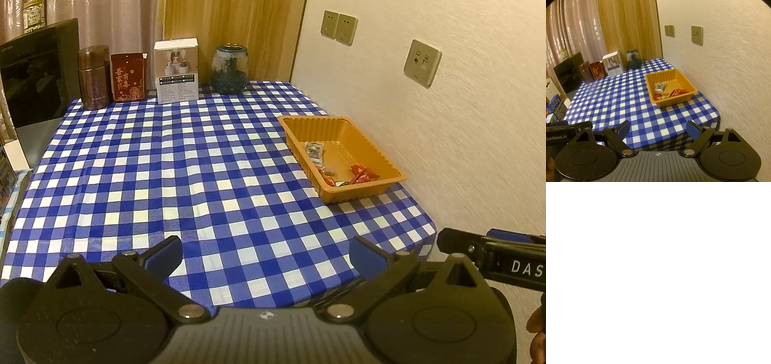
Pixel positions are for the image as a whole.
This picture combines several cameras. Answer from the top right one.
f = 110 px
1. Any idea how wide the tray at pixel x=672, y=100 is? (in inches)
I'd say 8.5 in.
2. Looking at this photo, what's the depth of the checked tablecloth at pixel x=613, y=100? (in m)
0.579 m, roughly.
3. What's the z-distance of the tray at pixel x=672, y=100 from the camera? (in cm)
Its depth is about 45.5 cm.
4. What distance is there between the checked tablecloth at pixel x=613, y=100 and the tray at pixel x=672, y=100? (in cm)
~34.6 cm
